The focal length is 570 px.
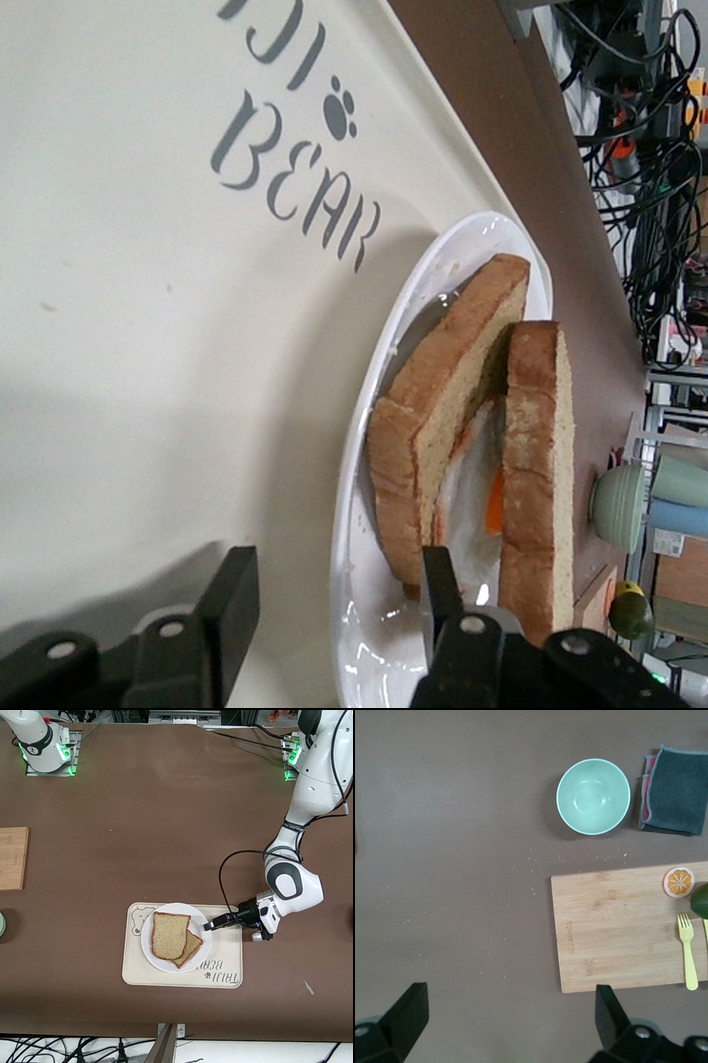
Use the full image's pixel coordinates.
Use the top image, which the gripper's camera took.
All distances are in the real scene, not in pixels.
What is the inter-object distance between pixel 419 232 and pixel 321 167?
0.239 ft

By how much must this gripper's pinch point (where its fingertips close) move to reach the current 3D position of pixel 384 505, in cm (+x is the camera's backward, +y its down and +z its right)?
(-4.4, -0.9, 1.5)

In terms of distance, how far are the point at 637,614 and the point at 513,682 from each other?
0.954 meters

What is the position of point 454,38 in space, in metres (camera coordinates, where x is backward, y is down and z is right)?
(-0.264, -0.146, 0.047)

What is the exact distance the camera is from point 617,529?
72.3cm

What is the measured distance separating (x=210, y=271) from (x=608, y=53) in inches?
18.06

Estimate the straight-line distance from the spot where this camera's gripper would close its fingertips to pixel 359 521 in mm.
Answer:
54

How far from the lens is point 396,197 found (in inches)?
8.98

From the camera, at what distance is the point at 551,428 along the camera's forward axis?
0.666 ft

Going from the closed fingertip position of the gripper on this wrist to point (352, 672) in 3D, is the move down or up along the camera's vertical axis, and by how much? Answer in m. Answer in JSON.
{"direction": "down", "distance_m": 0.045}

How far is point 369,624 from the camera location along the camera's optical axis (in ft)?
0.752

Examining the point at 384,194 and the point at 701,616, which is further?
the point at 701,616

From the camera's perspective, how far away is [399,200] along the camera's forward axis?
0.752 ft

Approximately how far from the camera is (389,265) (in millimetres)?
227

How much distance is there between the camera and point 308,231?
183 millimetres

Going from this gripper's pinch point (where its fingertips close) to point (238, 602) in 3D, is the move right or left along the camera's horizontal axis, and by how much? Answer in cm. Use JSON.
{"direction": "left", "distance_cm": 2.4}

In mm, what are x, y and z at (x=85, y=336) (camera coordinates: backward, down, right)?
(-122, -4, -56)

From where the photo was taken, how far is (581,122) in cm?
51.6

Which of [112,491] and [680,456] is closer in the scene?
[112,491]

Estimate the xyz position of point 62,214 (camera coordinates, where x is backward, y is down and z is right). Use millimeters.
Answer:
(-116, -28, -58)

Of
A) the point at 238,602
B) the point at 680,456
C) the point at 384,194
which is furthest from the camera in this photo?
the point at 680,456

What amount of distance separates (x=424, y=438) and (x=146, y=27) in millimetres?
137

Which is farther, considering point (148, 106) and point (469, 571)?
point (469, 571)

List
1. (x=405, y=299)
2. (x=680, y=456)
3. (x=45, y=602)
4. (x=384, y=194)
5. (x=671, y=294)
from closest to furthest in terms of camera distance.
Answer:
(x=45, y=602) → (x=405, y=299) → (x=384, y=194) → (x=680, y=456) → (x=671, y=294)

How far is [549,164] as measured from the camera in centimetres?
42.4

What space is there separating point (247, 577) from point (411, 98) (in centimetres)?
18.6

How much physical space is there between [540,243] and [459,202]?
0.533 ft
